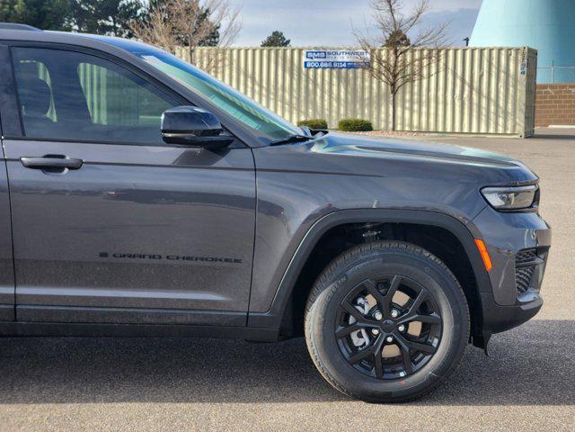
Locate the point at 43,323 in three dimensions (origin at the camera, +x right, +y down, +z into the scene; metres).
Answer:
(-1.15, 0.51, 4.05)

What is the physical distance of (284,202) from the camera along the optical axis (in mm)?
3930

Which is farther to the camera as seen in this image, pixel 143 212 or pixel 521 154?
pixel 521 154

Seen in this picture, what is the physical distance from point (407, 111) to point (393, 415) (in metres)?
28.9

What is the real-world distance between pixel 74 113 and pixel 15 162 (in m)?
0.36

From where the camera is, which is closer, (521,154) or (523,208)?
(523,208)

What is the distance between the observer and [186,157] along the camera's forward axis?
13.0 ft

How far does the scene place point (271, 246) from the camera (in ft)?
12.9

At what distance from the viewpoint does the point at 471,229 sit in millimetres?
3967

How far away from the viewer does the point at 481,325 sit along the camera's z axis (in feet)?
13.6

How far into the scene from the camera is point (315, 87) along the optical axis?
3269cm

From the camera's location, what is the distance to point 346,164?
13.1 feet

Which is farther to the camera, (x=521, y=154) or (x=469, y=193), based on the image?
(x=521, y=154)

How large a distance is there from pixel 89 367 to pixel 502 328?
7.12ft

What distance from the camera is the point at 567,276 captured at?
23.4 ft

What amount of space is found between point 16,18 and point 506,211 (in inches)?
1740

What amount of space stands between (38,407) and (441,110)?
95.0ft

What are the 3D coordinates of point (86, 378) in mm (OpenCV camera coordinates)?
(-1036, 836, 4438)

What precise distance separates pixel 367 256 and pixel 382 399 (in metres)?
0.68

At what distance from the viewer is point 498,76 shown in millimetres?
30656

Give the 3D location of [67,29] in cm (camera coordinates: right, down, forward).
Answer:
(-1342, -1139, 5256)
